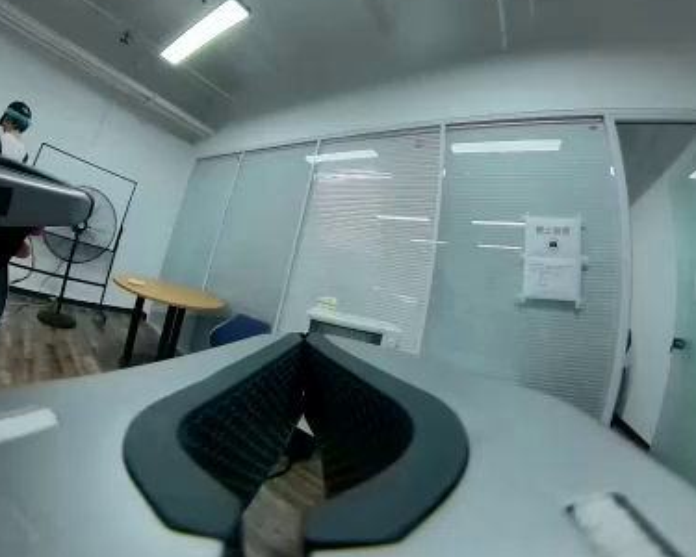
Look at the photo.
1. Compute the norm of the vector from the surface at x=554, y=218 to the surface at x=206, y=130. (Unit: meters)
3.85
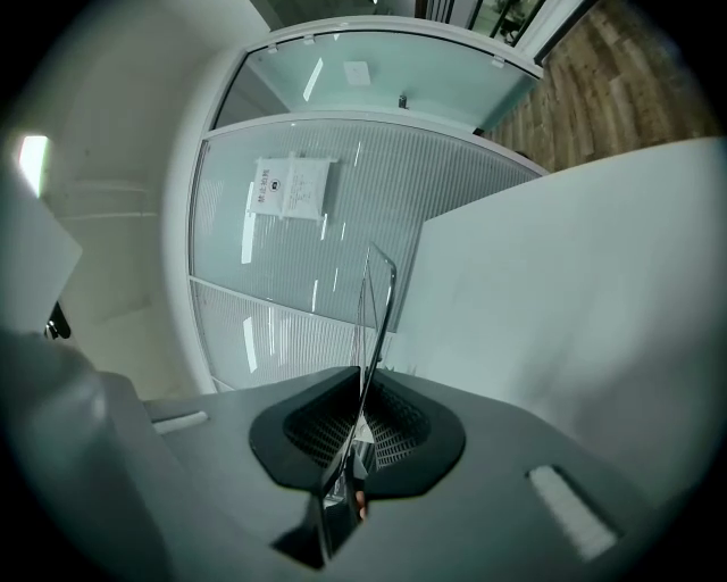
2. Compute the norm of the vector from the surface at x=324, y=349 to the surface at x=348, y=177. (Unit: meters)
0.96
